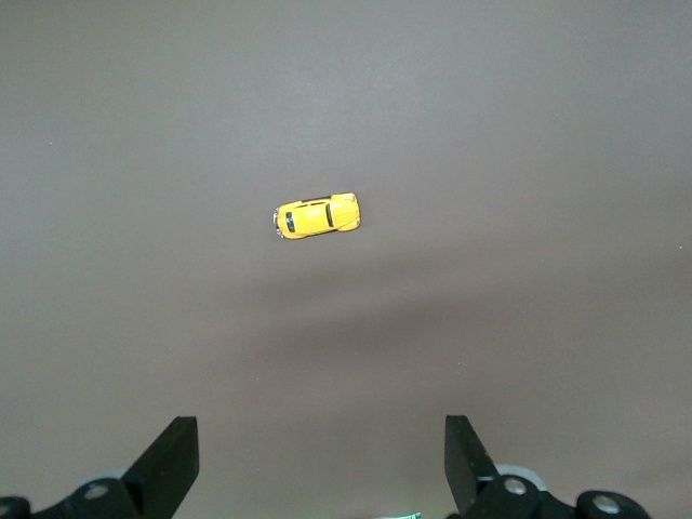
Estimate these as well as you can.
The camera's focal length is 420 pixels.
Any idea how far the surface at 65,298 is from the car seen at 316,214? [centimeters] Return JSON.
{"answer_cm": 36.8}
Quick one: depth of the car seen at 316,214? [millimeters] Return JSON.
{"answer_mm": 519}
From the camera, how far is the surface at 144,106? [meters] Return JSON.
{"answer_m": 0.516}
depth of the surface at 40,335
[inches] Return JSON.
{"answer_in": 22.9}
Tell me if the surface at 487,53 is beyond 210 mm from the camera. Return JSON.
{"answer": true}
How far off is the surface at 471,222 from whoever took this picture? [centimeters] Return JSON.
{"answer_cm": 55.3}
